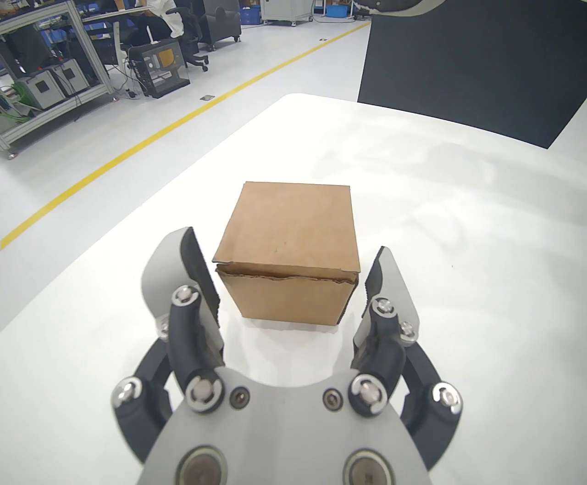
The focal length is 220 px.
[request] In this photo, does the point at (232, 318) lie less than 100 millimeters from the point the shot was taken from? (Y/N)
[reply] N
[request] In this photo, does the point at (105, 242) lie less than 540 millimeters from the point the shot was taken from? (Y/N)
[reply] Y
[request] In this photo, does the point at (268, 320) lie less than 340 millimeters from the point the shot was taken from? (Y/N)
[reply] Y
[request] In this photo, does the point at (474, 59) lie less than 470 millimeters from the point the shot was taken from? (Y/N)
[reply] N
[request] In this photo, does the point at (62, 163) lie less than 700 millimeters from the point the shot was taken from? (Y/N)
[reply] N
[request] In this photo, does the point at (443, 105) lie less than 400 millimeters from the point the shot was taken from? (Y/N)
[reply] N
